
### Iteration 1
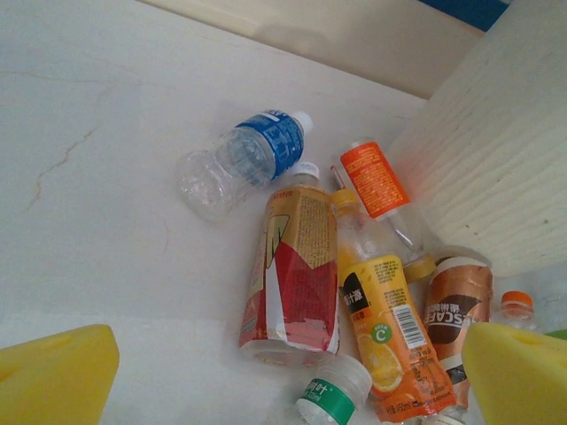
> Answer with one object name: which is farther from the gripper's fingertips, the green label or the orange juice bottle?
orange juice bottle

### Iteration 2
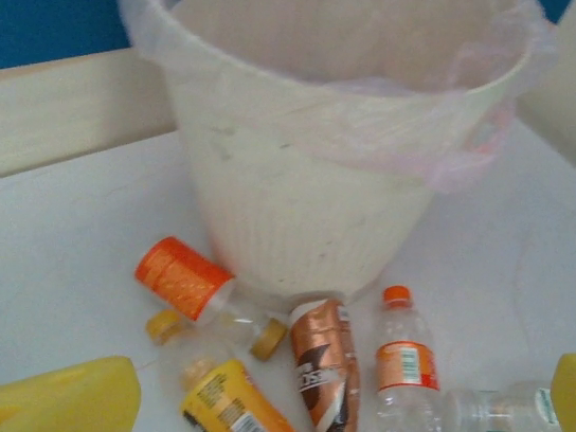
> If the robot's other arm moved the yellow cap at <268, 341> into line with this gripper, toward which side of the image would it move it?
right
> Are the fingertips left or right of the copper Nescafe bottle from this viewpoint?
right
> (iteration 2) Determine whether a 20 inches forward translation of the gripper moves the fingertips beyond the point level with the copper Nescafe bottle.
yes
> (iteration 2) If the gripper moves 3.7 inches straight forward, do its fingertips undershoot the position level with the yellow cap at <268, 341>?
yes
